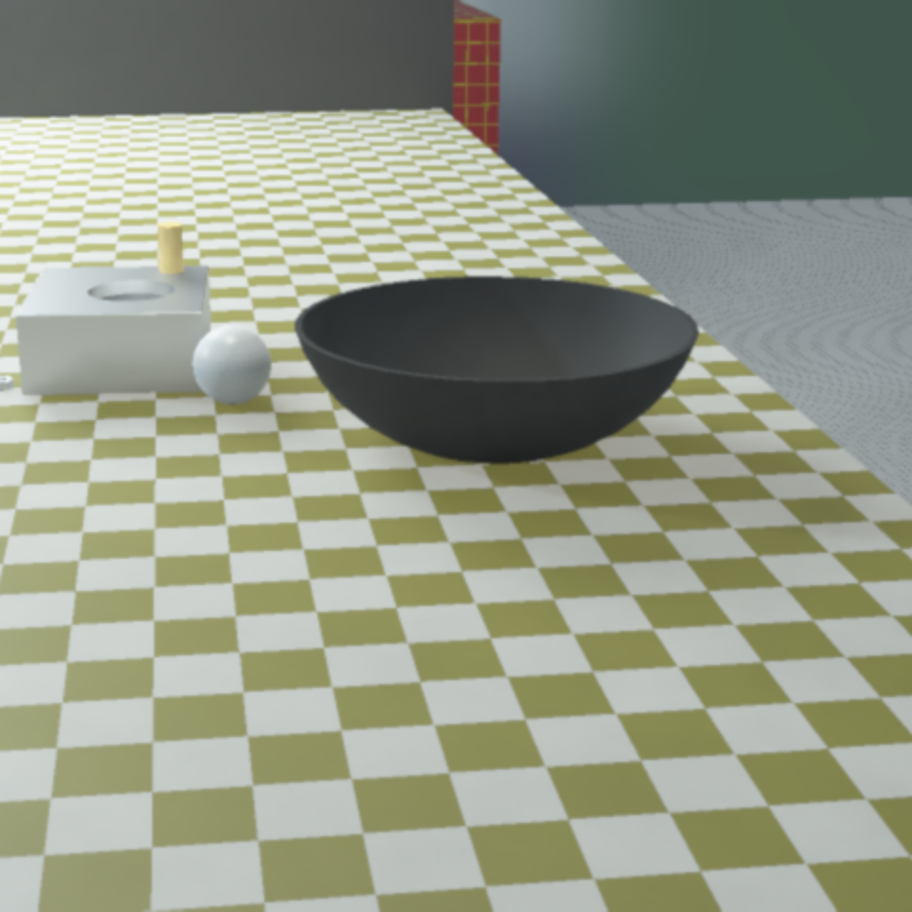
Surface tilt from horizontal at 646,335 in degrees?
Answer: 62 degrees.
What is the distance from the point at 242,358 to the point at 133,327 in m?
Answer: 0.067 metres.
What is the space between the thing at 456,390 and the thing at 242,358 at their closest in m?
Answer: 0.034 metres.
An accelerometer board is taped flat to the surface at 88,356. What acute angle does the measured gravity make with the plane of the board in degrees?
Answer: 0 degrees.
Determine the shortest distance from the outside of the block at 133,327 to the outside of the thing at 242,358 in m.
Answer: 0.005 metres.
